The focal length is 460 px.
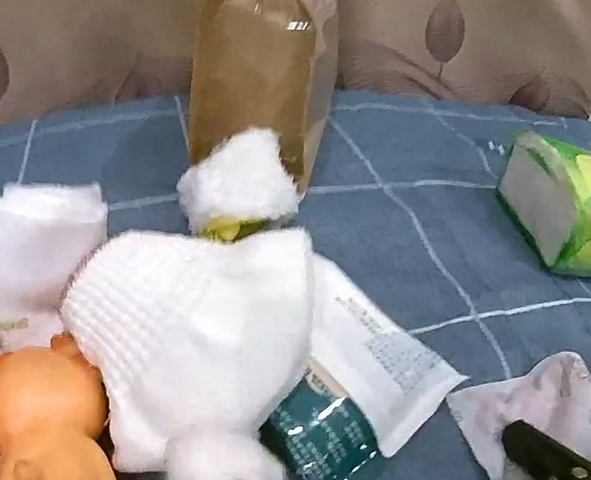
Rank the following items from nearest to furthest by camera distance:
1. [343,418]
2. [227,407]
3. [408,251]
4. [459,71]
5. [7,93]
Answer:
[227,407]
[343,418]
[408,251]
[7,93]
[459,71]

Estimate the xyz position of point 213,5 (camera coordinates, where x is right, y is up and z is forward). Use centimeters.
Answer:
(-3.7, 12.7, 21.7)

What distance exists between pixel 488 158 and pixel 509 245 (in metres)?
0.122

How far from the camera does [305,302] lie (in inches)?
5.67

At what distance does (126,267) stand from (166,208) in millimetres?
129

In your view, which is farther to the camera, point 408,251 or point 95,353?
point 408,251

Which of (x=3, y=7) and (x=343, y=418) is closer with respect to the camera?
(x=343, y=418)

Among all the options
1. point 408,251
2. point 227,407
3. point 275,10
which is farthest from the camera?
point 408,251

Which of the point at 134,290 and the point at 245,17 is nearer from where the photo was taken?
the point at 134,290

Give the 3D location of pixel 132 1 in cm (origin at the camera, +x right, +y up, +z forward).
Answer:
(-12.3, 21.2, 33.1)

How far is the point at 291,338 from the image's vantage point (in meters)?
0.138

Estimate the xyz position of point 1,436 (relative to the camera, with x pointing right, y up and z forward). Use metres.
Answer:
(-0.097, -0.060, 0.116)

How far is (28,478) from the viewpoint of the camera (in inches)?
3.89

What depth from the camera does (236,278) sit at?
144mm

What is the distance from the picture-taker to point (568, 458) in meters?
0.145

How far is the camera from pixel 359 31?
1.366 feet

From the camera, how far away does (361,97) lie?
1.429 ft

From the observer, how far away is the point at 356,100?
428mm

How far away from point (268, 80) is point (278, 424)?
0.180 m

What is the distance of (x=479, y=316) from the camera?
0.784 feet

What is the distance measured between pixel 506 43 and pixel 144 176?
16.92 inches

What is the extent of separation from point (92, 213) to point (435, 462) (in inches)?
6.91

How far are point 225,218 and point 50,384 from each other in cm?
11.5
